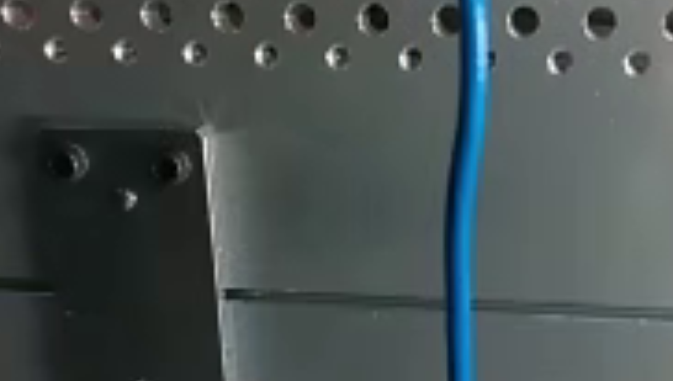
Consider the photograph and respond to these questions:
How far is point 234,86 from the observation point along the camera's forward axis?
0.317m

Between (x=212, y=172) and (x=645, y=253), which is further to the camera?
(x=212, y=172)

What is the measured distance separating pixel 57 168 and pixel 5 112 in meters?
0.023

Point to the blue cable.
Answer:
(467, 109)

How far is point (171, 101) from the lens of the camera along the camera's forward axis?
32.2cm

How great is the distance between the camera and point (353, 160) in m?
0.313

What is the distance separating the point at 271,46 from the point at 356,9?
26mm

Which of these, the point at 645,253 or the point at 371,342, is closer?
the point at 645,253

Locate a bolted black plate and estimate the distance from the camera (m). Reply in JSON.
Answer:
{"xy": [131, 282], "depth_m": 0.336}

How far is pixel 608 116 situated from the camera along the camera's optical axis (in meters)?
0.293

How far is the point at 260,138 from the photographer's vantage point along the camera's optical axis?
1.045 ft

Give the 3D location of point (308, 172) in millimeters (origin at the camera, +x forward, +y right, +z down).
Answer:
(318, -8, -5)

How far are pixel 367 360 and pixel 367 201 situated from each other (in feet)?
0.159

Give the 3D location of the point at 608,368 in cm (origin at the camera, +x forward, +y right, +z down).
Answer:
(30.9, 7.7, 5.0)

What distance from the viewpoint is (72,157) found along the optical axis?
0.325 meters

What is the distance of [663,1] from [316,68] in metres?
0.094

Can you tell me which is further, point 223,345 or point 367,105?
point 223,345

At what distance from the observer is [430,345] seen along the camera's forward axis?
0.321 meters

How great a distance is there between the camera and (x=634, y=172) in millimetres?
294
